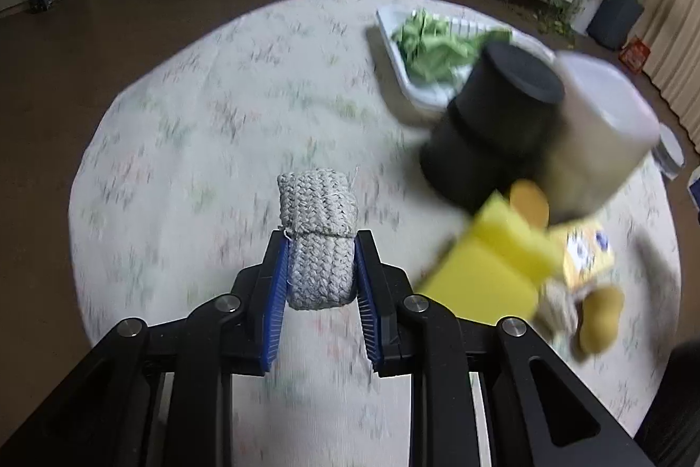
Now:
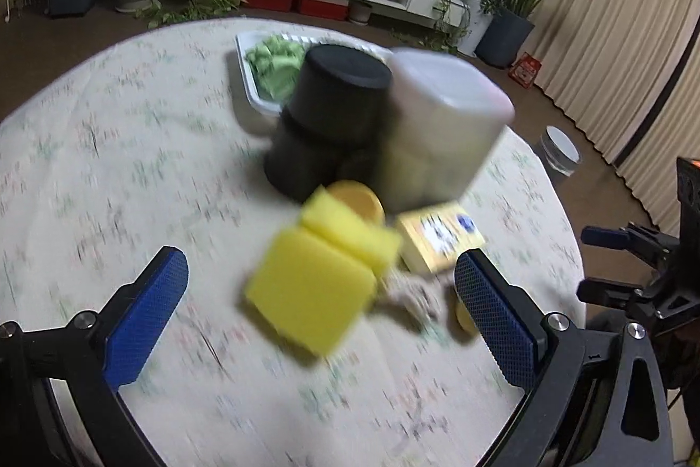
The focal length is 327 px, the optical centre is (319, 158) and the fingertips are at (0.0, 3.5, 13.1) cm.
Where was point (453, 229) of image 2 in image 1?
[591, 246]
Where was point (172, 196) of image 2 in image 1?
[328, 193]
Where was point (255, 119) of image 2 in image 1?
[406, 107]
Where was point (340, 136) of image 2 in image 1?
[509, 144]
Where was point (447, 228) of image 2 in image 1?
[586, 245]
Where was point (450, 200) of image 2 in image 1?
[590, 214]
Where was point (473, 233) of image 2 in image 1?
[605, 252]
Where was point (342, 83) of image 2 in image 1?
[518, 92]
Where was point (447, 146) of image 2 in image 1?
[602, 165]
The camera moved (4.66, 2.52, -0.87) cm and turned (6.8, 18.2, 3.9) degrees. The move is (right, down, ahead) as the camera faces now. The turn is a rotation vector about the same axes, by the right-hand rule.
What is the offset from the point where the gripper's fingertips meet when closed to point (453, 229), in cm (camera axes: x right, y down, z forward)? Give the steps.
In image 1: (591, 246)
Lens distortion: too large to triangulate
Estimated depth ≈ 24.8 cm
Right of the camera ≈ 11.0 cm
Down from the camera ≈ 5.8 cm
From the fingertips = (right, down, depth) − fingertips = (11.0, 5.8, 24.8) − (0.0, 3.5, 13.1) = (11.0, 2.3, 11.7) cm
Between the fingers? no
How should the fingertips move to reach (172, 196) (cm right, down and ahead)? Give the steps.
In image 1: (328, 193)
Lens distortion: too large to triangulate
Estimated depth ≈ 23.0 cm
Right of the camera ≈ -11.2 cm
Down from the camera ≈ 2.9 cm
From the fingertips = (right, down, depth) − fingertips = (-11.2, 2.9, 23.0) − (0.0, 3.5, 13.1) = (-11.2, -0.6, 9.9) cm
Between the fingers? no
